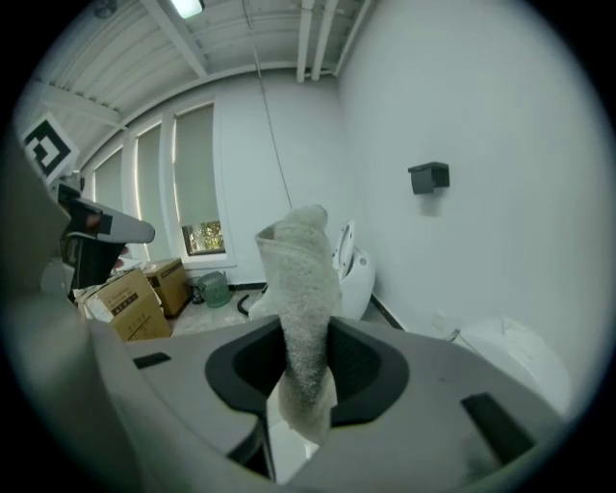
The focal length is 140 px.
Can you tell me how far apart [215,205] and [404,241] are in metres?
2.113

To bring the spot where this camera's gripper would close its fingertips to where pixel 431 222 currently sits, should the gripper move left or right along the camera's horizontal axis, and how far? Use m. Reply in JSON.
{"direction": "right", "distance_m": 0.686}

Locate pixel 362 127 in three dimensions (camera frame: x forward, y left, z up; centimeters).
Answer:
(114.5, -53.0, 107.4)

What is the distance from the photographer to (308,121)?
1.497 metres

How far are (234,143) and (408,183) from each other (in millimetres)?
1883

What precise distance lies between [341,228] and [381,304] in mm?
978

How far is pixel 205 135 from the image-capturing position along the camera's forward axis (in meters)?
1.474

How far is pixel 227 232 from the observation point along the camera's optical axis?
66.15 inches

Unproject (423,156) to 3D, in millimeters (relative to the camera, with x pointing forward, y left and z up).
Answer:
(606, -643, 456)

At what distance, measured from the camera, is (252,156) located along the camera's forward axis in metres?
1.545

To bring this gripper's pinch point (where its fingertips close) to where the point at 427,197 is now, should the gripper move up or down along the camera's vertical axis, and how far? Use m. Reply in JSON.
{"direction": "up", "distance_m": 0.280}

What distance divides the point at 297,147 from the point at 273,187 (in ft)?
1.833

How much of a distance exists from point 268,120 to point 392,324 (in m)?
2.513

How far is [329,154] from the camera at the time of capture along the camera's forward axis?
1596mm

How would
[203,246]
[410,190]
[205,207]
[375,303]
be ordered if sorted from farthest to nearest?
[203,246], [205,207], [375,303], [410,190]

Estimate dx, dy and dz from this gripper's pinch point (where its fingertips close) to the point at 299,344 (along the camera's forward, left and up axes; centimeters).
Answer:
(-3.0, -0.2, -1.1)

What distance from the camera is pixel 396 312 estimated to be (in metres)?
0.988

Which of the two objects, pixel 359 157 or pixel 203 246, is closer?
pixel 359 157

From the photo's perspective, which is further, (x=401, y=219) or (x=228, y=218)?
(x=228, y=218)

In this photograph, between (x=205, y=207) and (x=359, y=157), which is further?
(x=205, y=207)

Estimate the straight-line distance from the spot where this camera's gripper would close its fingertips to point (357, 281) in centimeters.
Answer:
91.8

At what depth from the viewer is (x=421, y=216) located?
71.7cm

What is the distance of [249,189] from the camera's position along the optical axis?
5.312 ft

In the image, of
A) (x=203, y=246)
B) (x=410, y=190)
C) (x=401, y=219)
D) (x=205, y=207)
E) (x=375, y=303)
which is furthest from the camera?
(x=203, y=246)

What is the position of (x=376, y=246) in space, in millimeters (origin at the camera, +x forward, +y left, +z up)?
(1248, -634, -64)

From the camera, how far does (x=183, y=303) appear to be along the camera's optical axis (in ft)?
4.412

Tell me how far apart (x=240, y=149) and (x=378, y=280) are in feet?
6.937
